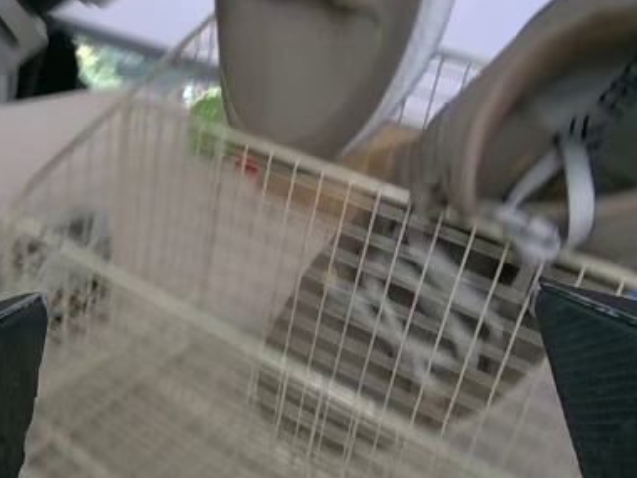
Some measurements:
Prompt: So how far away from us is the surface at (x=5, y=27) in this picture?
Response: about 21.9 cm

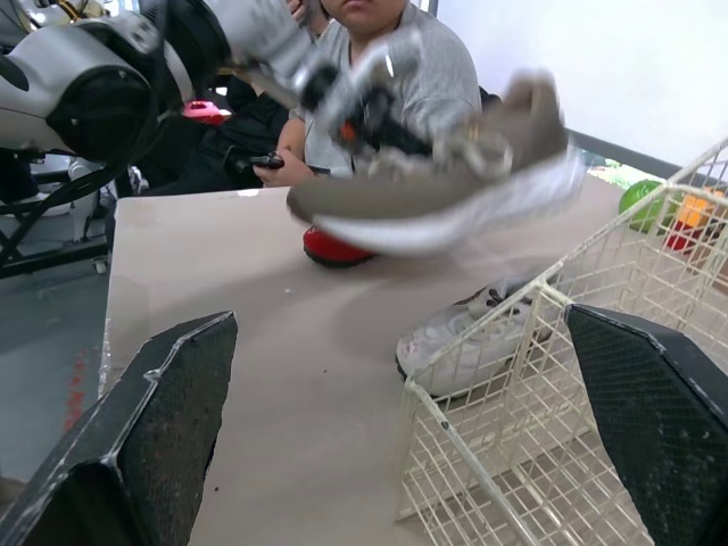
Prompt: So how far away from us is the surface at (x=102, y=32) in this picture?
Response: about 27.9 cm

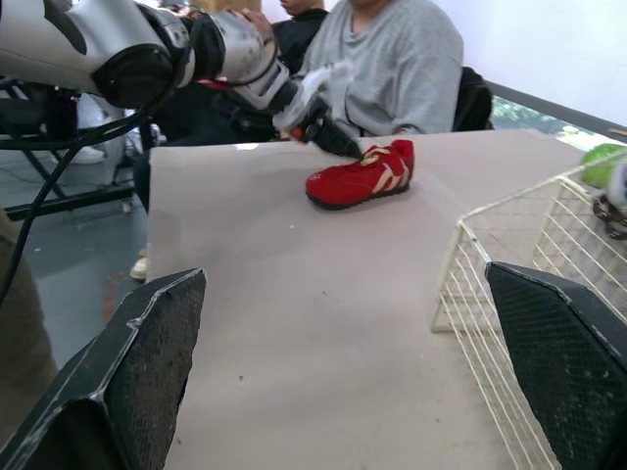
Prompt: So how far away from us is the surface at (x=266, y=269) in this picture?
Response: about 36.2 cm

